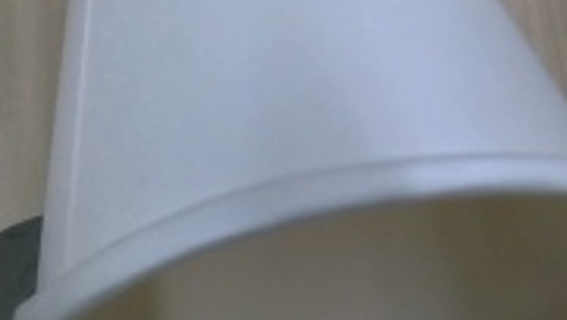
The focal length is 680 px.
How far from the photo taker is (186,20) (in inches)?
2.46

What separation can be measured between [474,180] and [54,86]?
0.521 feet

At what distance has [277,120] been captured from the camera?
5.1 centimetres

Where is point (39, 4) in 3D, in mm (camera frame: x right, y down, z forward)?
(-70, -44, 196)

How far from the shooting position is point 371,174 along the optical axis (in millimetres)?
48

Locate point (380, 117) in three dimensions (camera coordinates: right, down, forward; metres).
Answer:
(0.007, -0.003, 0.052)

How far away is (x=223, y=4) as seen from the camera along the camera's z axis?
2.46 inches

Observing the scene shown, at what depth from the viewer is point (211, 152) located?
0.167 ft

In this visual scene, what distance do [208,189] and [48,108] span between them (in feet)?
0.49

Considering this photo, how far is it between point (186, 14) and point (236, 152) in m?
0.02

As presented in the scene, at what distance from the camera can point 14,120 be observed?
0.597 ft

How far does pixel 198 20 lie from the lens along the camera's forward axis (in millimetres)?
62

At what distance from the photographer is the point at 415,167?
0.05m

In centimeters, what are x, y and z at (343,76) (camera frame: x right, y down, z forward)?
(0.5, -0.6, 5.5)

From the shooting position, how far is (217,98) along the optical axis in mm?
54
